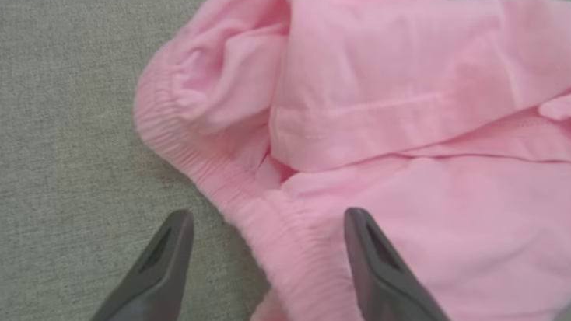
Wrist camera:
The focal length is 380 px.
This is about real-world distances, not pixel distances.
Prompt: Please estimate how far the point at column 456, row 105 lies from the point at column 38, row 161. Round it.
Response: About 16 cm.

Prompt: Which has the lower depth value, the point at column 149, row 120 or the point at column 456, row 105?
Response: The point at column 149, row 120.

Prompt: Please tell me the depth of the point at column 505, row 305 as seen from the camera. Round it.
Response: About 12 cm.

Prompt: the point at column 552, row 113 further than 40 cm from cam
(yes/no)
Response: No.

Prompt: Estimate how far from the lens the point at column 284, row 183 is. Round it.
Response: About 12 cm.

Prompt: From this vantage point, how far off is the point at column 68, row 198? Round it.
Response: About 14 cm.

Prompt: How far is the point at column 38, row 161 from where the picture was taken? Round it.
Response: About 14 cm.

